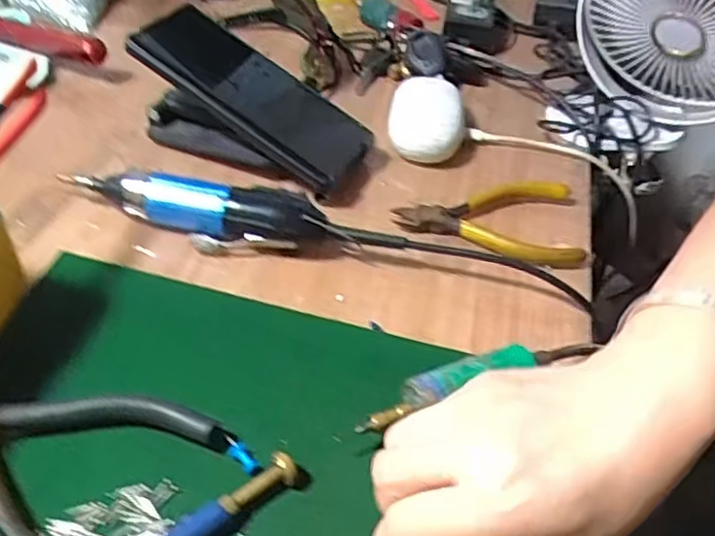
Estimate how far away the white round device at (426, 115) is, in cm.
51.8
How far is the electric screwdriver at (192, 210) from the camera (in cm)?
41.3
